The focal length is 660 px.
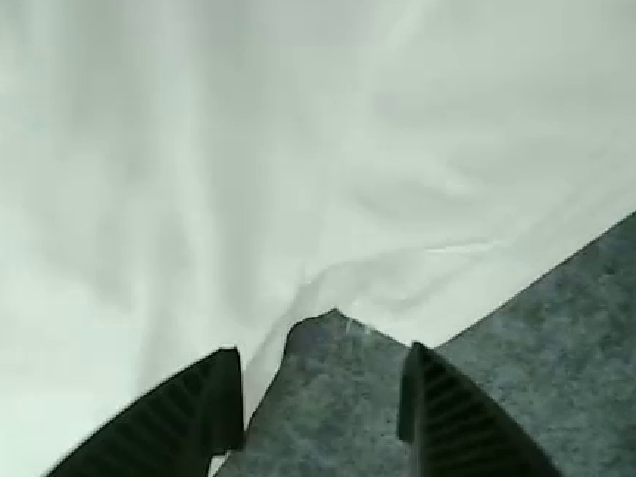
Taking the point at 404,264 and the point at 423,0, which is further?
the point at 404,264

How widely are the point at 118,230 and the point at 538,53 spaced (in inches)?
5.38

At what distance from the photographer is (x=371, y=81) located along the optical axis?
0.651 feet

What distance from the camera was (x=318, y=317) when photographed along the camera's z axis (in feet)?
0.714

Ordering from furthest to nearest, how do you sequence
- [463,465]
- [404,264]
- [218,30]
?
[404,264] → [218,30] → [463,465]

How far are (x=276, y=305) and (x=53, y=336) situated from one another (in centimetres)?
7.5

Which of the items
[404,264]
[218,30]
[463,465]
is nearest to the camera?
[463,465]

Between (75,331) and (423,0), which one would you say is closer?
(423,0)

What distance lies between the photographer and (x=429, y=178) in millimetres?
207

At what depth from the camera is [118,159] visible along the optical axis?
0.202 meters

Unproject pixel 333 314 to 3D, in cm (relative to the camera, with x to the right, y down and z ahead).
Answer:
(0.5, 2.5, 21.8)

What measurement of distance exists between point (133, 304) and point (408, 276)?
9.0 centimetres

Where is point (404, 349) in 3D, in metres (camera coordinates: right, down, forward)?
(0.029, 0.037, 0.222)

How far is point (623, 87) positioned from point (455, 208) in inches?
2.30

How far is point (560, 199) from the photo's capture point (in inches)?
8.27

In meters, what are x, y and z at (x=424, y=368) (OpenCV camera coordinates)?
(0.020, 0.024, 0.125)

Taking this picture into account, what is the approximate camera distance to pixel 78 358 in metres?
0.218

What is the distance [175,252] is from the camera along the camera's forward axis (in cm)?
21.0

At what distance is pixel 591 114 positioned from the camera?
0.204 metres

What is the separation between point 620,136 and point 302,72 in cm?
9.7

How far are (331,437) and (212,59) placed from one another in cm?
13.2

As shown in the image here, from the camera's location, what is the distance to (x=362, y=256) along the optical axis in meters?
0.213

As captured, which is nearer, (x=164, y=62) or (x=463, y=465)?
(x=463, y=465)
